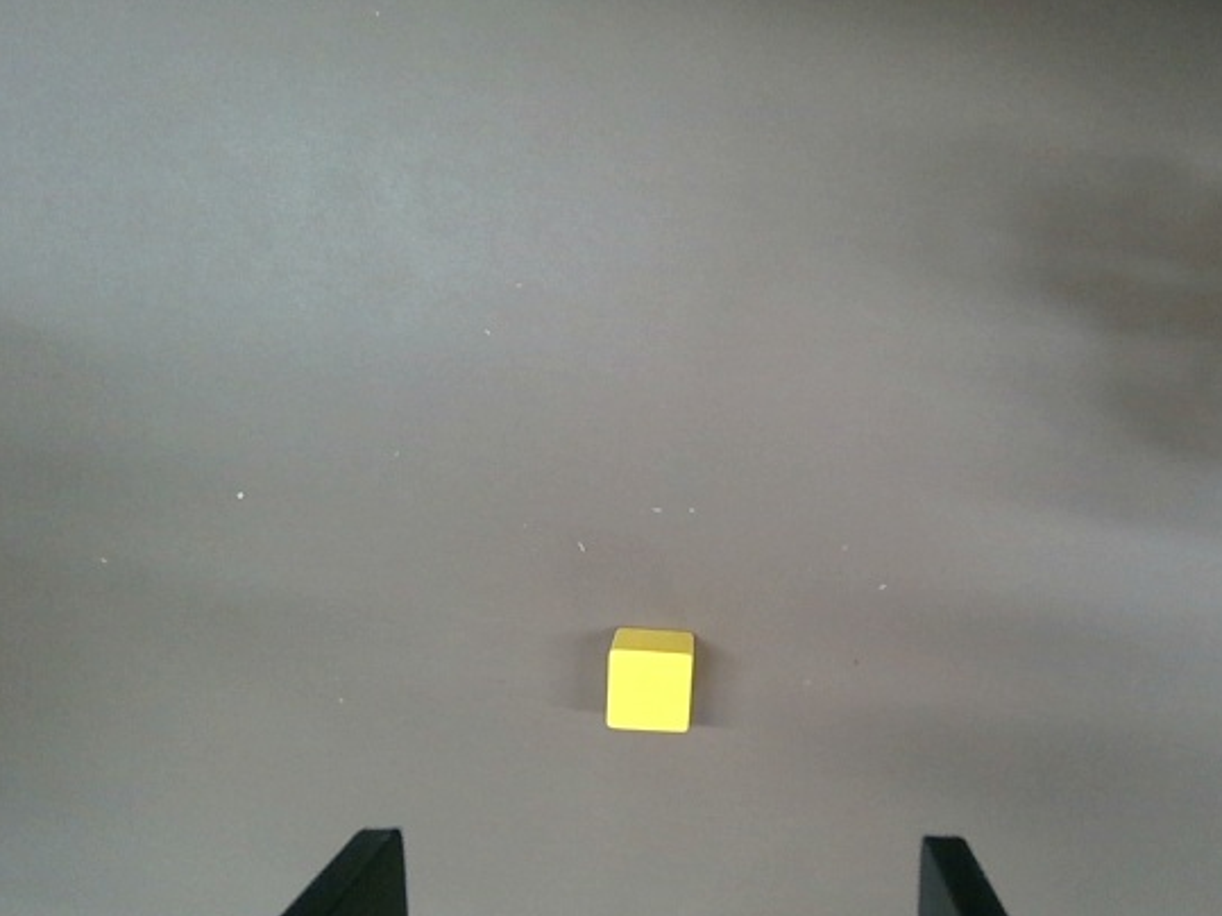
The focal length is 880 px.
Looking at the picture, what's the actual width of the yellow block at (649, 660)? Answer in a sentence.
The width of the yellow block at (649, 660) is 4.9 cm.
